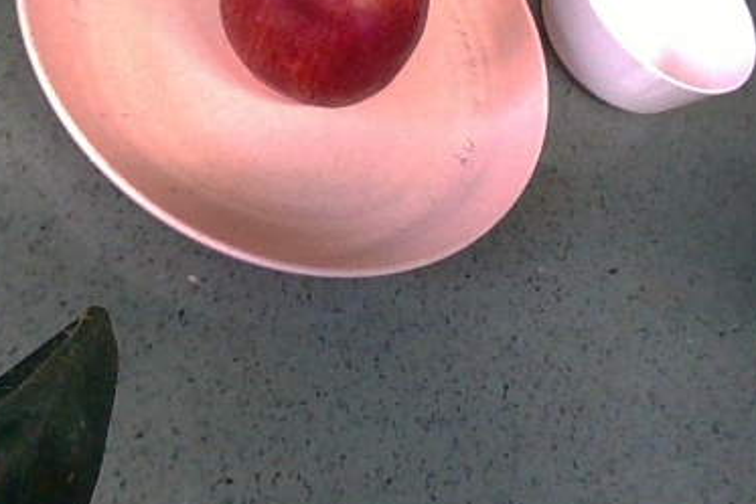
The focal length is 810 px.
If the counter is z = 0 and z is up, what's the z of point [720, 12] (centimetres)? 3.4 cm
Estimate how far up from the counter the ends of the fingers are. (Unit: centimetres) 17.3 cm
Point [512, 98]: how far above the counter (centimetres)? 1.8 cm
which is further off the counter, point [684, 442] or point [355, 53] Point [355, 53]
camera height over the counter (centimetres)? 25.9 cm
